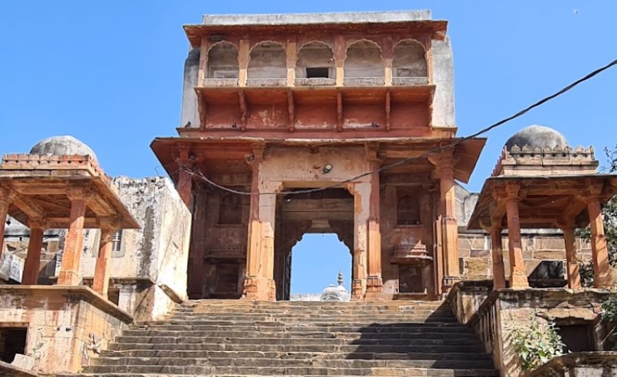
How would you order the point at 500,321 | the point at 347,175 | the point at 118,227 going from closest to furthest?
the point at 500,321 → the point at 118,227 → the point at 347,175

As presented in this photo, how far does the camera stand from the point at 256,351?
41.8 ft

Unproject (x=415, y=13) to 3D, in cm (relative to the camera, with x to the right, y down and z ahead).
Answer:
(305, -498, 2108)

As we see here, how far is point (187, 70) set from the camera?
21484 mm

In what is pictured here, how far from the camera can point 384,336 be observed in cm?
1352

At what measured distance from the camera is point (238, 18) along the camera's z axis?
846 inches

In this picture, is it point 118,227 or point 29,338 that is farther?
point 118,227

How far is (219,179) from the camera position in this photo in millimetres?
21469

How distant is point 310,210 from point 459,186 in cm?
473

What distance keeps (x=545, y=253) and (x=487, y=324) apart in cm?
959

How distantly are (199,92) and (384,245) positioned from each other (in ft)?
21.7

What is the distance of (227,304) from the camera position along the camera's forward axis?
1628 cm

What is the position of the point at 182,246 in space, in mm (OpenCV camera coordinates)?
(-2949, 1351, 17281)

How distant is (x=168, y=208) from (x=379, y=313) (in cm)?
514

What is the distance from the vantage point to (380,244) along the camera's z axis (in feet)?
65.0

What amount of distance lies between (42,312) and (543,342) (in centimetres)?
809

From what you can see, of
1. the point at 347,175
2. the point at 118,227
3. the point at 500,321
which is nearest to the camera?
the point at 500,321

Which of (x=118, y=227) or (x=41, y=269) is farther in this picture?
(x=41, y=269)

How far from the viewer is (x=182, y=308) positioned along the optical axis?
16203mm

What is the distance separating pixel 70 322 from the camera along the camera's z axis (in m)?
12.4

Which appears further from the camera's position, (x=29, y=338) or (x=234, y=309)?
(x=234, y=309)

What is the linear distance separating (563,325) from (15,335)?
391 inches

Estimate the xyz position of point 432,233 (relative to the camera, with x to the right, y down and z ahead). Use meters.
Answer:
(3.45, 1.25, 20.64)
